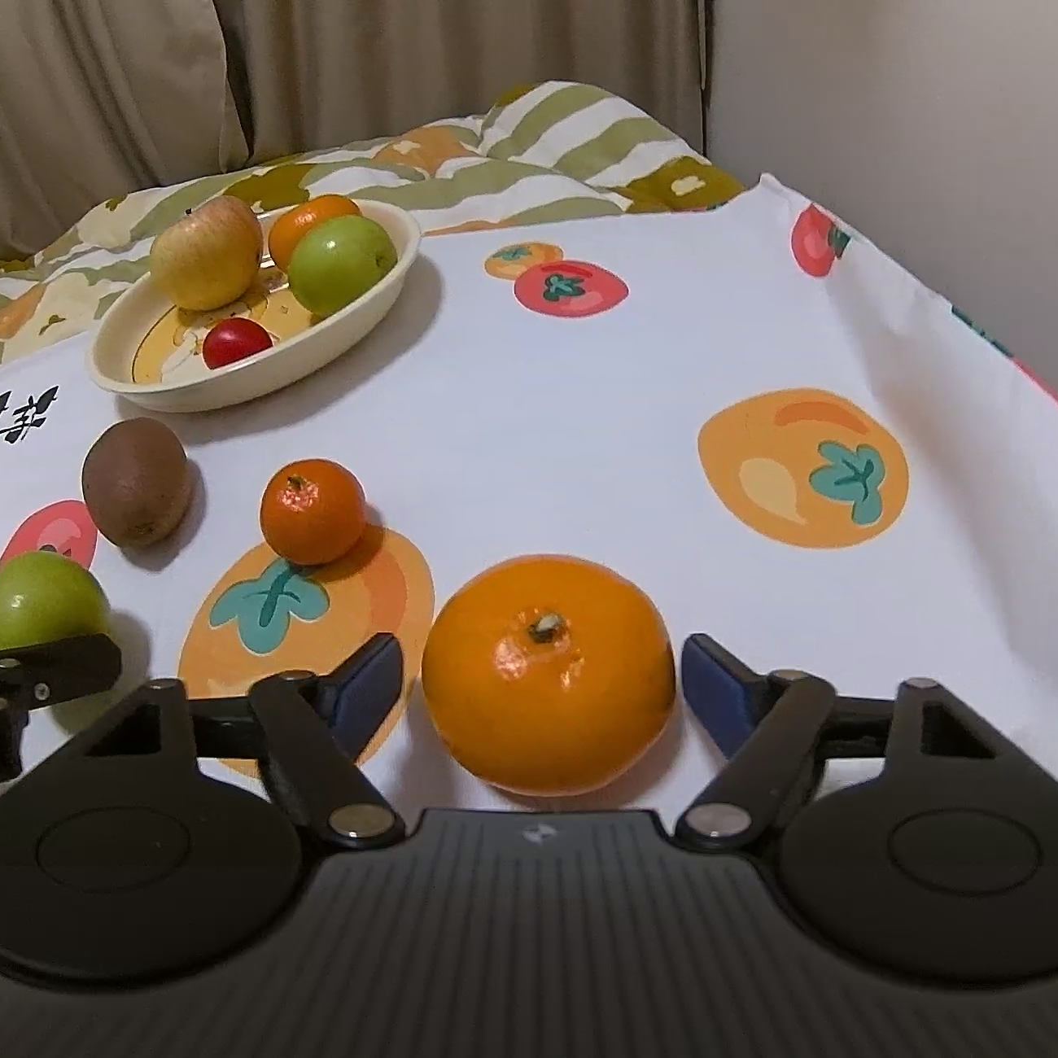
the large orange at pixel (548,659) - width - 5.2 cm
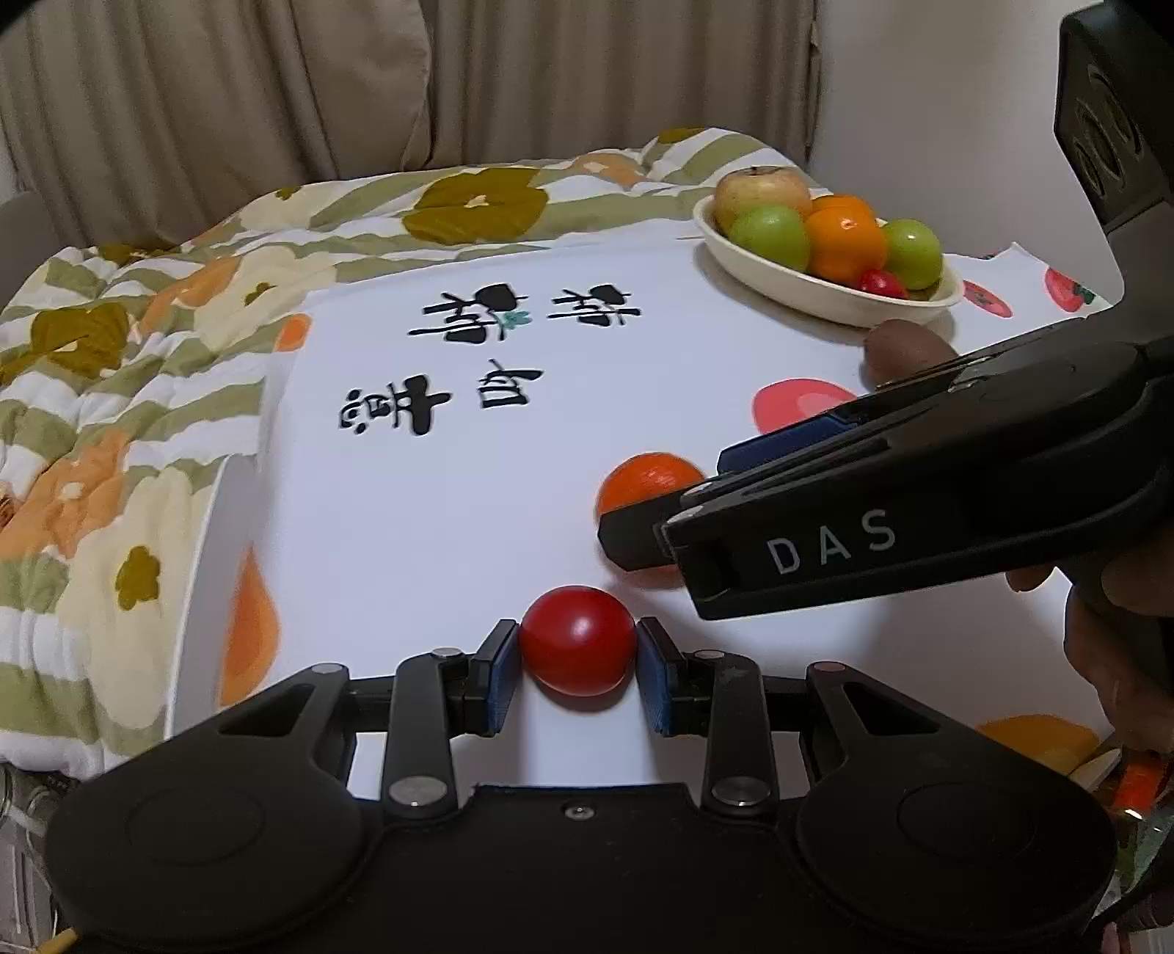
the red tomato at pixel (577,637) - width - 3.0 cm
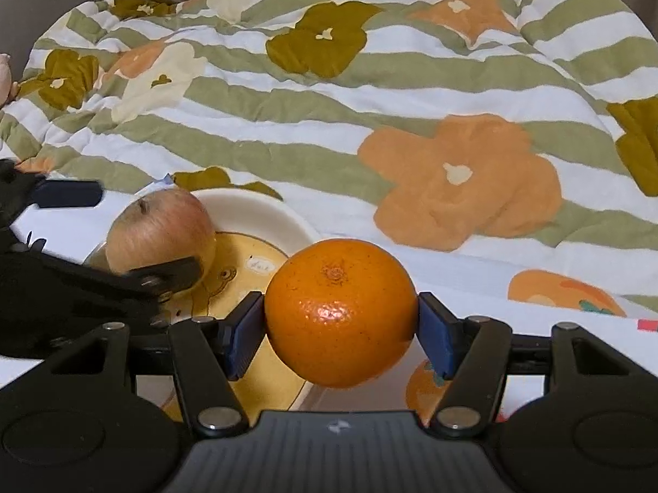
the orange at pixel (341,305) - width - 5.0 cm
